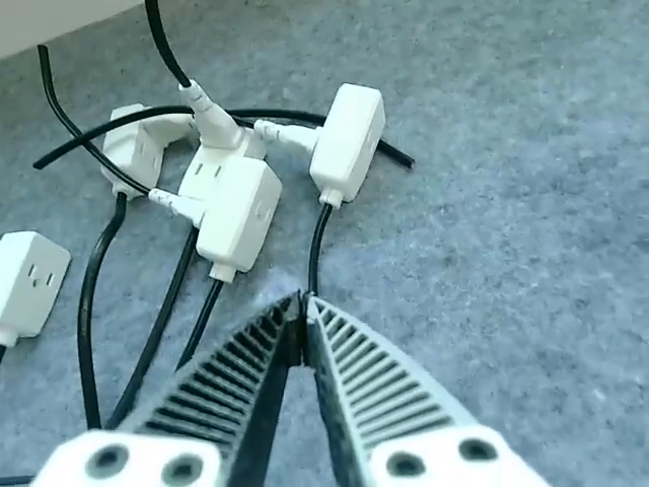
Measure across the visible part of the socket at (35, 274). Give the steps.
True size: about 5.1 cm
Edges: (35, 231), (35, 336)
Size in the image = 336 - 231 = 105 px
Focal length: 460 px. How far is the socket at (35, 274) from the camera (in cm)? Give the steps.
Depth = focal length * true size / size in the image = 460 * 5.1 / 105 = 22.3 cm
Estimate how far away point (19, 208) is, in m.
0.286
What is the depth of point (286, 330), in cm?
11.6
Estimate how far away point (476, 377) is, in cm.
16.2
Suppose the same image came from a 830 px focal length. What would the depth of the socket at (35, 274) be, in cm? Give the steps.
Depth = focal length * true size / size in the image = 830 * 5.1 / 105 = 40.3 cm
